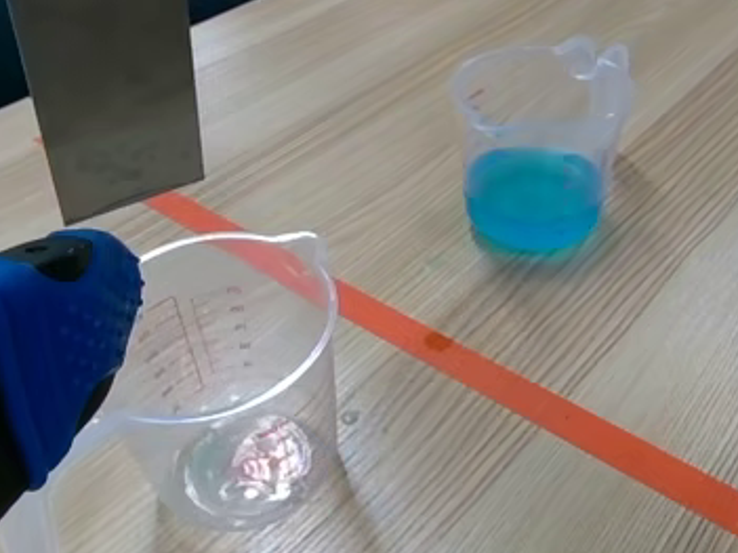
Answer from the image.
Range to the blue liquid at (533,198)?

Maybe 0.425 meters.

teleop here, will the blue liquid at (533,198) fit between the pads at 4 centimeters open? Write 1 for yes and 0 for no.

0

